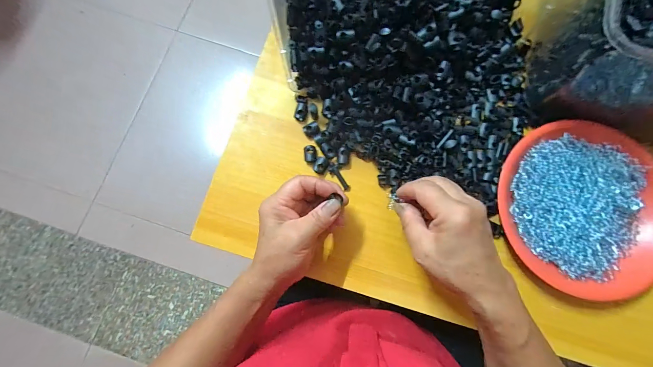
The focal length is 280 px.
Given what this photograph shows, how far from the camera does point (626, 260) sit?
31.2 cm

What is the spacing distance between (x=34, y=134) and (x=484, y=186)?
1553 millimetres

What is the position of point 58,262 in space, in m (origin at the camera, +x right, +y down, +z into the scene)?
(-0.755, 0.222, 0.796)

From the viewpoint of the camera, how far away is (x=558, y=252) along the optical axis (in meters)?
0.304

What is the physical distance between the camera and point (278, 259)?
25.3cm

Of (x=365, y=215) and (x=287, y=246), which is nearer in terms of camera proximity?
(x=287, y=246)

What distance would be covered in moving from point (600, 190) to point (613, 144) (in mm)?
63

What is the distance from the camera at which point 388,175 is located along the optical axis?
1.094 feet

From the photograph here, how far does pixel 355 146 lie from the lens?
33.8 cm

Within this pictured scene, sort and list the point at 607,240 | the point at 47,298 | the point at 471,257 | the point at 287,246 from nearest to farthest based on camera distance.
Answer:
the point at 471,257
the point at 287,246
the point at 607,240
the point at 47,298

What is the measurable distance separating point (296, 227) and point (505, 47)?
32.3 cm

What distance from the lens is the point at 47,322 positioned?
2.543 feet

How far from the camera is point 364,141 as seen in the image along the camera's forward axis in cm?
33.9

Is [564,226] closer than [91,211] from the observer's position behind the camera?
Yes

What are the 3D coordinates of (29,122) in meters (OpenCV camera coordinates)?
(-1.101, -0.227, 1.046)

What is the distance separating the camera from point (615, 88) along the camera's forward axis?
0.294 meters

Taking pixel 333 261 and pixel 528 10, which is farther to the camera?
pixel 528 10

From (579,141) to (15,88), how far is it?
162.5 centimetres

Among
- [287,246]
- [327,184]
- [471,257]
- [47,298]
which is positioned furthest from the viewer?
[47,298]

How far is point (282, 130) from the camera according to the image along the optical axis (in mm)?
346

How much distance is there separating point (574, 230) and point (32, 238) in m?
1.222

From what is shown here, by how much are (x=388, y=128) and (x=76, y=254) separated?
96.1 centimetres

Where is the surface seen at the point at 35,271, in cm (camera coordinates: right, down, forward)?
(-80.6, 24.4, 78.2)
